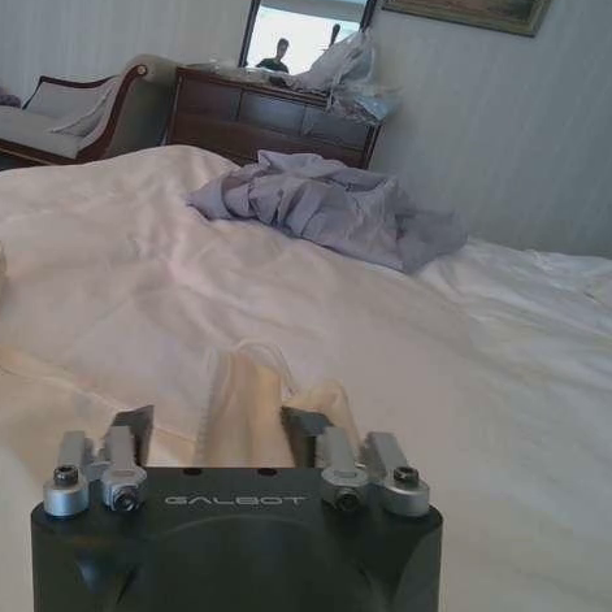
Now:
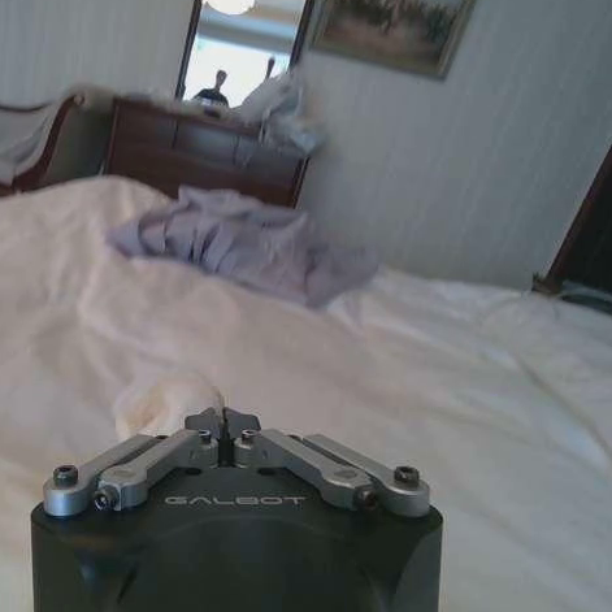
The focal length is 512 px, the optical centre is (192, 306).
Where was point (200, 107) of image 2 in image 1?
[265, 74]
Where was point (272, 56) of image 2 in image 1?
[337, 22]
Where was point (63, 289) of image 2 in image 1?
[153, 247]
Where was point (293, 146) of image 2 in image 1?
[363, 113]
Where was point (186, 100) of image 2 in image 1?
[250, 69]
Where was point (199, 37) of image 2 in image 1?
[263, 5]
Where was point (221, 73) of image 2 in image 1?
[283, 42]
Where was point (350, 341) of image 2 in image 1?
[453, 306]
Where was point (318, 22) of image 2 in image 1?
out of view
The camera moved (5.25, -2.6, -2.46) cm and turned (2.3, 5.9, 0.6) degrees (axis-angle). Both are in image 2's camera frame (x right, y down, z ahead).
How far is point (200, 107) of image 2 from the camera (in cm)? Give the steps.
In image 1: (265, 74)
Lens distortion: small
Corrected for the turn = (265, 74) rotated by (-2.3, -5.9, -0.6) degrees = (209, 100)
Disparity in x = 209 − 200 = 9 px, too small to triangulate
Estimated depth ≈ 291.2 cm
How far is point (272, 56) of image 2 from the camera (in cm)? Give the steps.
In image 1: (337, 22)
Lens distortion: small
Corrected for the turn = (337, 22) rotated by (-2.3, -5.9, -0.6) degrees = (276, 53)
Disparity in x = 276 − 272 = 4 px, too small to triangulate
Estimated depth ≈ 303.2 cm
